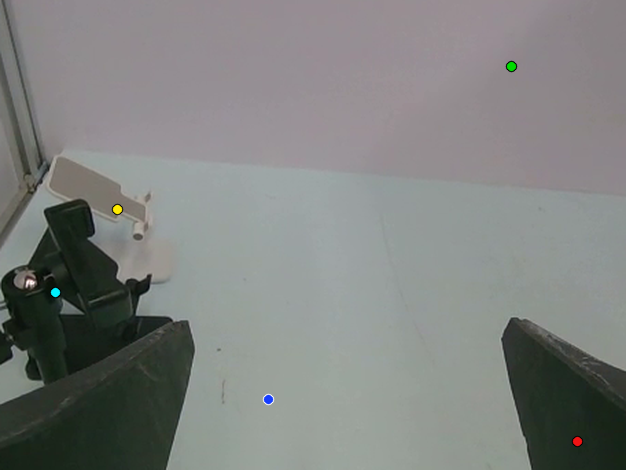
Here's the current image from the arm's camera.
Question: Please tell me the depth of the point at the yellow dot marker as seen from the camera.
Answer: 532 millimeters

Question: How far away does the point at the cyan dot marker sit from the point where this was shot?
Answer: 336 millimeters

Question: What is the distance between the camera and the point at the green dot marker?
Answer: 699 millimeters

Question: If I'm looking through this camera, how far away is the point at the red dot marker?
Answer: 95 millimeters

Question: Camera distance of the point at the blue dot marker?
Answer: 474 millimeters

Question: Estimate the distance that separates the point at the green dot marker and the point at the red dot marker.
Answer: 691 millimeters

